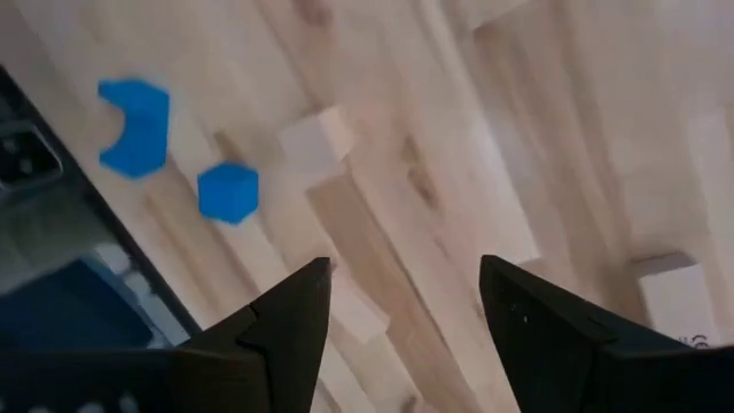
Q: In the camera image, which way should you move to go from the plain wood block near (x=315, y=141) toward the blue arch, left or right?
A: left
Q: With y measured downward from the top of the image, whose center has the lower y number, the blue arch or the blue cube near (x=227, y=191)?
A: the blue arch
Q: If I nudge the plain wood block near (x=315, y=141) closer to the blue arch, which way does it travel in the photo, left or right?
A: left
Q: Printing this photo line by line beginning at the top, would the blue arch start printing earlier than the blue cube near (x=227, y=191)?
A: yes
